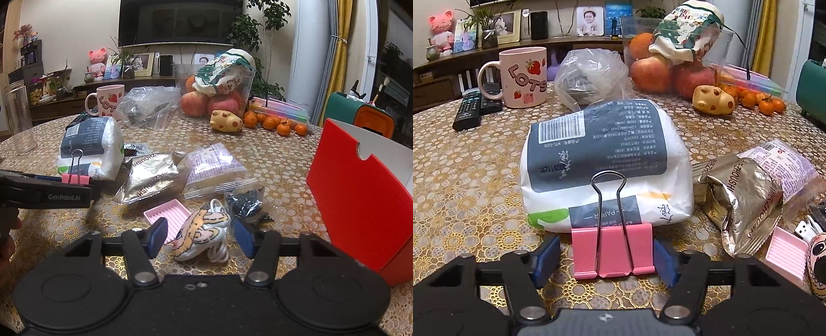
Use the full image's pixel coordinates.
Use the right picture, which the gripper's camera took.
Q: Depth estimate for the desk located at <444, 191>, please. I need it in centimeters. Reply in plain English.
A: Its depth is about 20.0 cm.
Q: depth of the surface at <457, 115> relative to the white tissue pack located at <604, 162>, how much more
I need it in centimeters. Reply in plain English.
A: Looks like 17.0 cm.
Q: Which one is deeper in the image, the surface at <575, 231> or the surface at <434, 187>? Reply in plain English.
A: I think the surface at <434, 187>.
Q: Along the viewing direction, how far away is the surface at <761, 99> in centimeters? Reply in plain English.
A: It's roughly 45.8 cm from the lens.
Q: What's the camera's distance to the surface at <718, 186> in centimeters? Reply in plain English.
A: Looks like 16.9 cm.
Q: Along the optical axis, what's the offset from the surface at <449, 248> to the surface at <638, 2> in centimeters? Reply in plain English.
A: My estimate is 131.6 cm.
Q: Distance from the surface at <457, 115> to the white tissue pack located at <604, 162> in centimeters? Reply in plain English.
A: I'd say 30.8 cm.
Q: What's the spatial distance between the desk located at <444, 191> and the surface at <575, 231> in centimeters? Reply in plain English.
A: Best guess: 16.0 cm.
